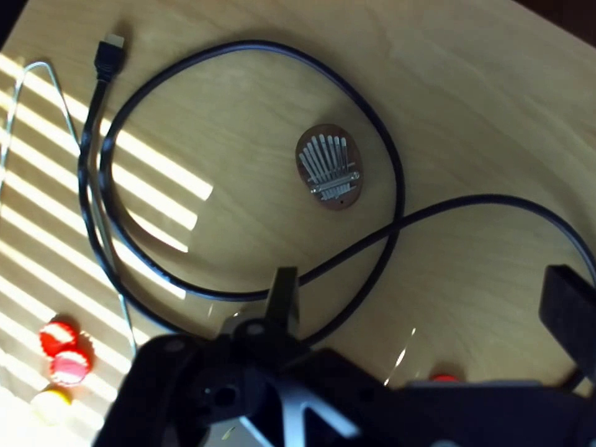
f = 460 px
How far off is the yellow cap at (51, 405) from whoever took this picture (meters)? Answer in JSON.
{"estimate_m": 0.419}
For the surface at (595, 428) and the small brown kalimba at (329, 166), whose distance to the camera is larger? Answer in JSON.
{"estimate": "small brown kalimba at (329, 166)"}
what is distance between the yellow cap at (51, 405) and the small brown kalimba at (329, 166)
Answer in meters. Answer in JSON.
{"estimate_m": 0.321}
0.2 meters — is the surface at (420, 102) closer than that to the camera? Answer in JSON.
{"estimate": false}
I need to know which of the surface at (583, 139) and the surface at (101, 335) is farther from the camera. Answer in JSON.
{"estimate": "surface at (101, 335)"}
